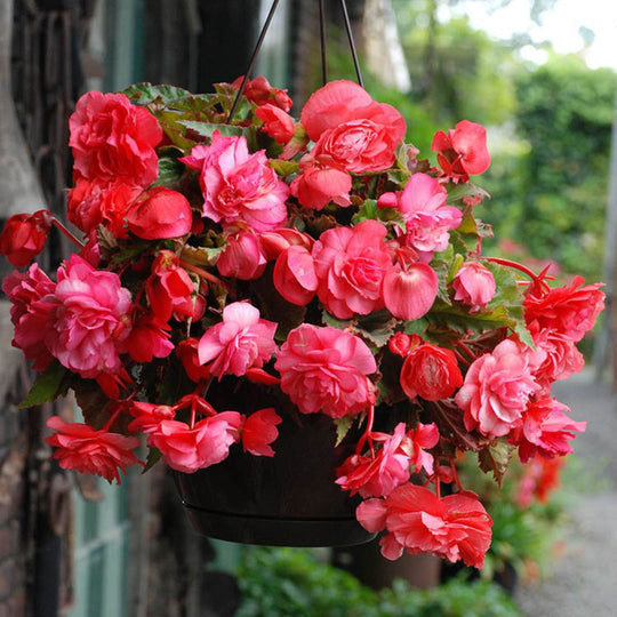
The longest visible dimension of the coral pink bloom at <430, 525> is 0.13 m.
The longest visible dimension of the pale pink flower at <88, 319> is 0.11 m.
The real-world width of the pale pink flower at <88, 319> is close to 0.07 m.
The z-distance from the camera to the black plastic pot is 1.29 m.
